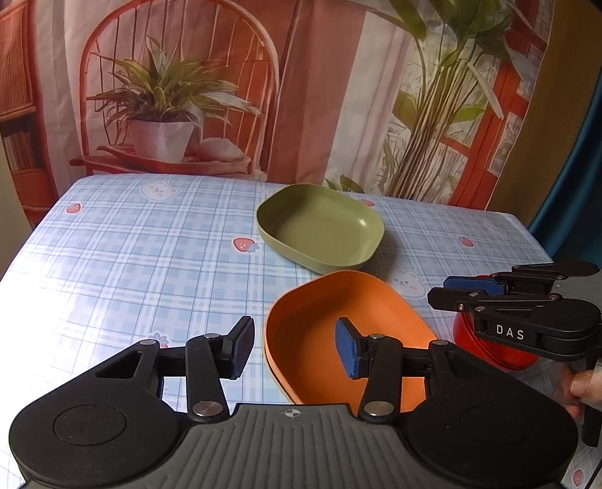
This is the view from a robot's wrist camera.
For this image, determine the depth of the table seen at (124, 264). Use meters. Roughly is fine.
0.27 m
For this image, determine the depth of the green bowl seen at (322, 229). Use meters. Roughly is fine.
0.37 m
For this image, determine the depth of the orange plate seen at (306, 335). Use meters. Roughly is fine.
0.24 m
For this image, determine the depth of the spot at pixel (447, 439). Use meters. Roughly is fine.
0.04 m
For this image, determine the depth of the spot at pixel (200, 342). Use meters. Roughly is fine.
0.09 m
For this image, determine the depth of the spot at pixel (218, 202). Use meters. Roughly is fine.
0.38 m
